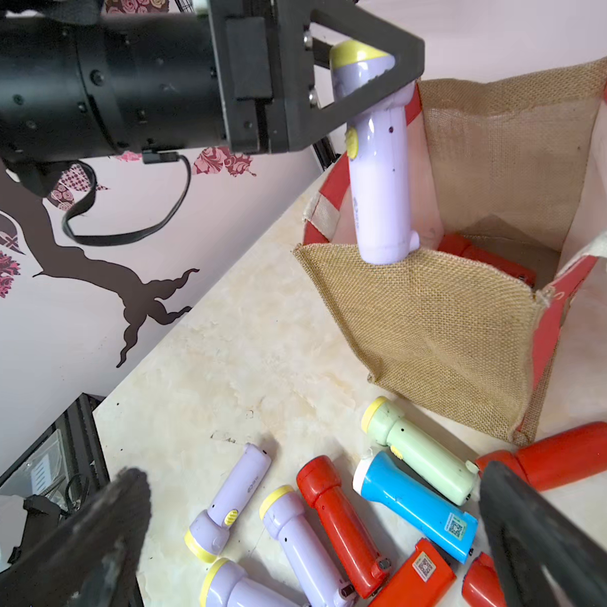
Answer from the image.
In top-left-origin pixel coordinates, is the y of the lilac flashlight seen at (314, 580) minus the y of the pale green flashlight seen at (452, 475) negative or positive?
Positive.
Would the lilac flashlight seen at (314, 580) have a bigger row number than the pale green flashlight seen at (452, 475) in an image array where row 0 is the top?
Yes.
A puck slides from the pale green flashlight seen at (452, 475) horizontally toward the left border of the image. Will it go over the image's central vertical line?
Yes.
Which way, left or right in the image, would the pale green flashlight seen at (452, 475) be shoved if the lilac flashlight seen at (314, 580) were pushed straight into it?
Right.
